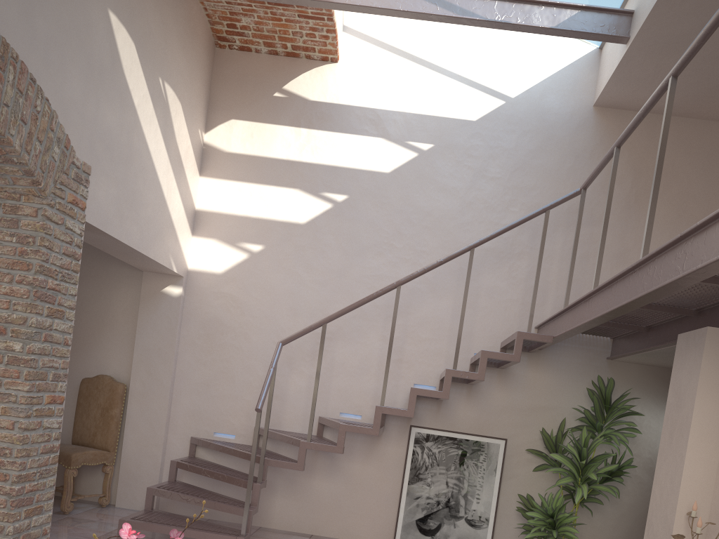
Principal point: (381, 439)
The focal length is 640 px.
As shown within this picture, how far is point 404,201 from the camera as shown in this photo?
5871mm

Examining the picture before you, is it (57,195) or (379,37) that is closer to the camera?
(57,195)

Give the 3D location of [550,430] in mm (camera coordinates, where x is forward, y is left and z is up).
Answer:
(5919, -1572, 83)

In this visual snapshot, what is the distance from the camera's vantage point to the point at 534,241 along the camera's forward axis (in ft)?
19.1

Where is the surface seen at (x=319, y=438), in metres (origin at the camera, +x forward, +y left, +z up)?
(5.65, 0.54, 0.00)

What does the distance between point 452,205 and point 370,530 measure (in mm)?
3117

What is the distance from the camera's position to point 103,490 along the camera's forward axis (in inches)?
234

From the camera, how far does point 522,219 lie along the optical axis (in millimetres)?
4931

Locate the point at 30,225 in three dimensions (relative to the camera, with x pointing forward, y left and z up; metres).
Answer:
(3.69, 2.03, 1.24)

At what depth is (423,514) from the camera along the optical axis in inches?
230

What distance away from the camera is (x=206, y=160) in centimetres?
594

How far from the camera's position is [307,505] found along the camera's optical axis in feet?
19.9

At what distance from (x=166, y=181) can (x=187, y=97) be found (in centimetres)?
80

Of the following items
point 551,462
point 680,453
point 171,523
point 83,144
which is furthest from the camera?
point 551,462

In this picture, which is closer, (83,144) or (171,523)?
(83,144)

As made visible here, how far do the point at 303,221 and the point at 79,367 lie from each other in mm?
2553

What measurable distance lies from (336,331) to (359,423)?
935 millimetres

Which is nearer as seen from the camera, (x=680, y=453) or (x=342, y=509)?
(x=680, y=453)

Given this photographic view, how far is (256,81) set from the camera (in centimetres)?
588

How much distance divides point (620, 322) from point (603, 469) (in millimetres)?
1169

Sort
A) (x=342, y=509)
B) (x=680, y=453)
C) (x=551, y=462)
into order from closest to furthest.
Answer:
(x=680, y=453)
(x=551, y=462)
(x=342, y=509)

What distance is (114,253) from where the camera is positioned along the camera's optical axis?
517cm

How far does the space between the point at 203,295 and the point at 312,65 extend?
2.33 meters
